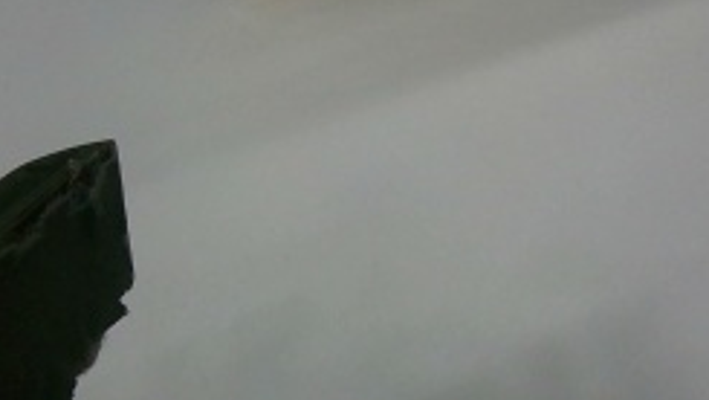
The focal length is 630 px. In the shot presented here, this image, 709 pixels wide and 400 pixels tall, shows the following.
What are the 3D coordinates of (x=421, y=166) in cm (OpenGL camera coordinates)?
(2.5, 1.3, -23.3)

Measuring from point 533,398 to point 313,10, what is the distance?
8.33 inches

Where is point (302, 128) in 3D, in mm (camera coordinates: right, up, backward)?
(-21, 29, -251)

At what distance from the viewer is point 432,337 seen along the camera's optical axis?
0.188m

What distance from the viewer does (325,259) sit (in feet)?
0.687

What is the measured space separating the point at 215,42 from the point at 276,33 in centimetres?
2.9

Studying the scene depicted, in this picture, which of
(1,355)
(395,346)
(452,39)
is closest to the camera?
(1,355)

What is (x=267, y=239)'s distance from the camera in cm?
21.7

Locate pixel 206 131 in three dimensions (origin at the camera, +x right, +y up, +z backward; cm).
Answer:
(-5.9, 2.8, -25.5)

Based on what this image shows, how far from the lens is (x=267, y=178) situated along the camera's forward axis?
0.235 m

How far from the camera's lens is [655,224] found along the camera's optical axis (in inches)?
8.18

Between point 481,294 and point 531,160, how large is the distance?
0.061 m

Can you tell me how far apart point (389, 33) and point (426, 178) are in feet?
0.305

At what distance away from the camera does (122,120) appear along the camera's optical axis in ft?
0.863

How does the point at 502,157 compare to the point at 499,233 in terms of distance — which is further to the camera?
the point at 502,157

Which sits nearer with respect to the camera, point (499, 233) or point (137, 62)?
point (499, 233)

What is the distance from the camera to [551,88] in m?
0.255

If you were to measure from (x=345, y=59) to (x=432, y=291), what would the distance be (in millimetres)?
126

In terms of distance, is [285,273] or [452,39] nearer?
[285,273]

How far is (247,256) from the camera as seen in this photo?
0.697 ft

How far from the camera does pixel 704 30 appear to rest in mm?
274

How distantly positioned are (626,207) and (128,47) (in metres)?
0.231

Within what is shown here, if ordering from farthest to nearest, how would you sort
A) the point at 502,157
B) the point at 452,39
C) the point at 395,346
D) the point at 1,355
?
the point at 452,39 > the point at 502,157 > the point at 395,346 > the point at 1,355
